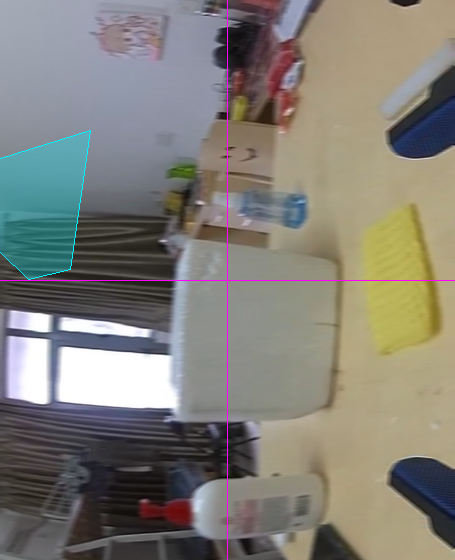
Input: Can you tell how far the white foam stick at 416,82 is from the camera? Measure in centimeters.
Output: 24.9 cm
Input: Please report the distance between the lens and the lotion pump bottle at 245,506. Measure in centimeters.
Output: 31.3 cm
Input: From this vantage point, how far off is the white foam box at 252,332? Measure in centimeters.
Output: 34.3 cm
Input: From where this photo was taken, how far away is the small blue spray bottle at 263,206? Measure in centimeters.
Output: 48.0 cm
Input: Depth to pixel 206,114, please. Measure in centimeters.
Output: 190.9 cm
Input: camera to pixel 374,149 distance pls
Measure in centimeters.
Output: 32.8 cm
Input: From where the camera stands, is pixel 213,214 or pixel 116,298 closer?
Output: Pixel 213,214
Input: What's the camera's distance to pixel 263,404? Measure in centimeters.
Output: 33.8 cm
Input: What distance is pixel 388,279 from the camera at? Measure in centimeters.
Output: 26.4 cm
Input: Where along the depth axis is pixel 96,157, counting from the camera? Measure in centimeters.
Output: 247.3 cm
